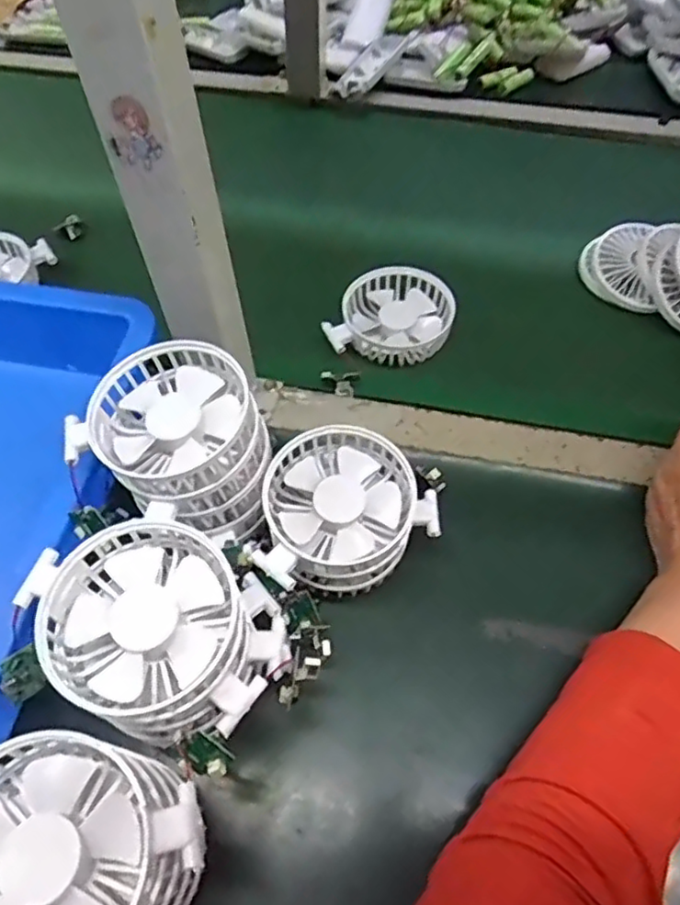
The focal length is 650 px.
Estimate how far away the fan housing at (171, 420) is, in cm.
37.2
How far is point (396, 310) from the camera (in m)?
0.52
